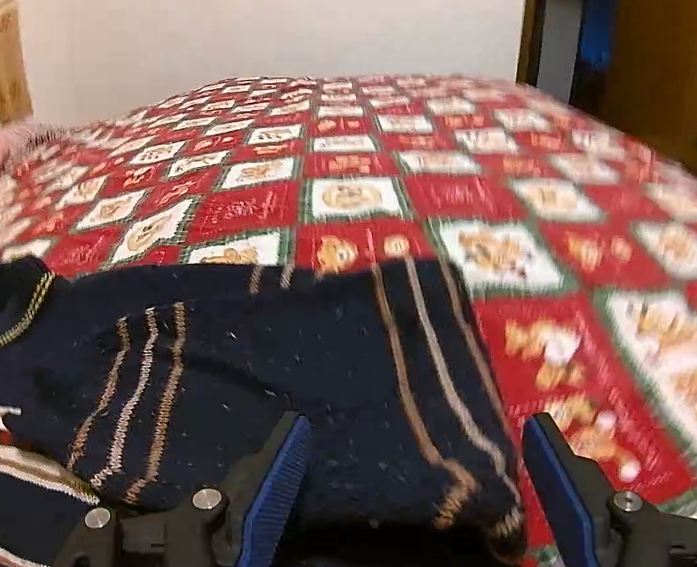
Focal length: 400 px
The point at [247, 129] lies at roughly 60cm from the camera.
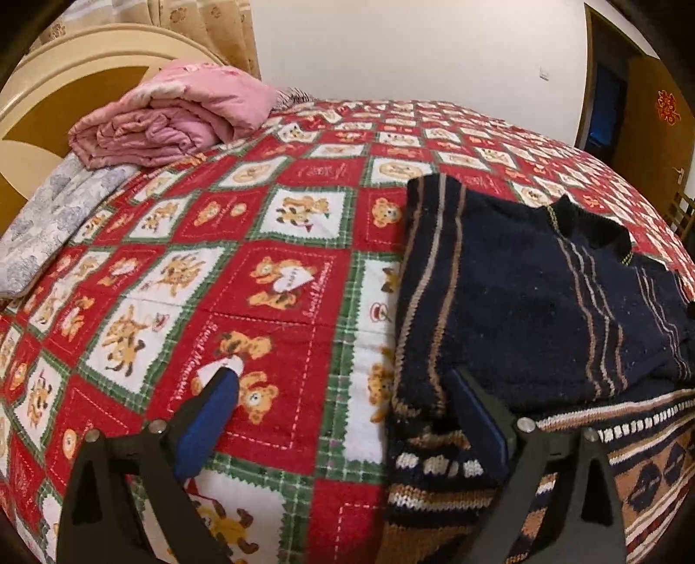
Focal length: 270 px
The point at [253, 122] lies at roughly 45cm from the camera.
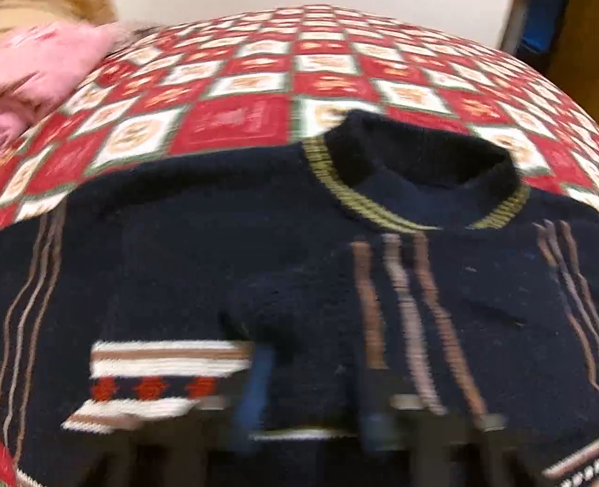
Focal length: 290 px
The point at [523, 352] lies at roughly 10cm from the camera.
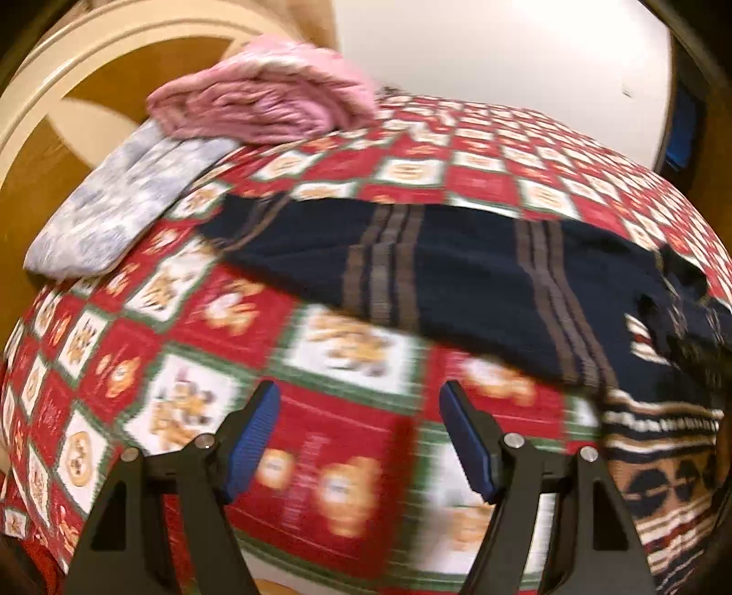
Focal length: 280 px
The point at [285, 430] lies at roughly 14cm from the camera.
